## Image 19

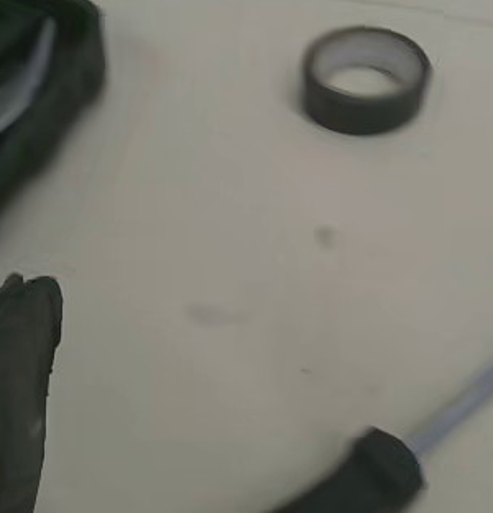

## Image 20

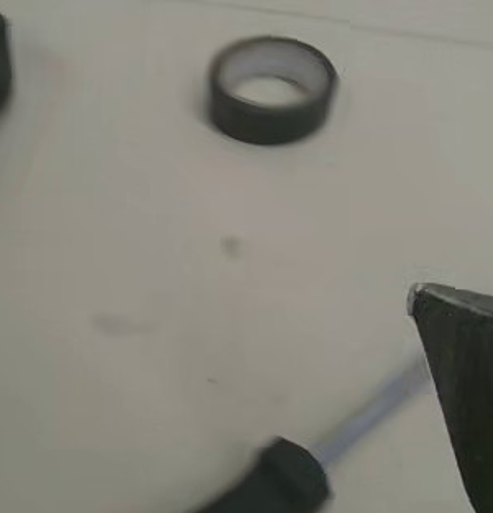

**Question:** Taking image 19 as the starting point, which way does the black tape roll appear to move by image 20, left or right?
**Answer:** left

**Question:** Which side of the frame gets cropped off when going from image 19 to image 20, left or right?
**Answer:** left

